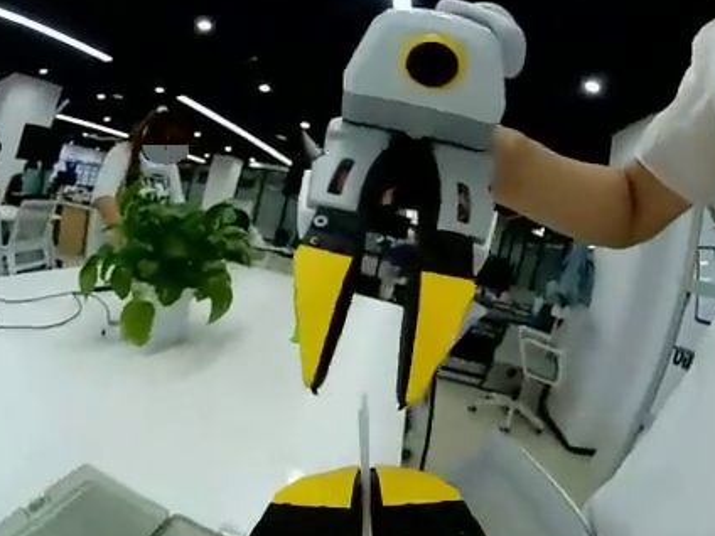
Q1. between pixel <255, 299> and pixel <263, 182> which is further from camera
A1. pixel <263, 182>

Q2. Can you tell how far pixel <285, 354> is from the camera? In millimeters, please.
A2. 772 millimetres

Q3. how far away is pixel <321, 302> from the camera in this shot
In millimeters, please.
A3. 120 millimetres

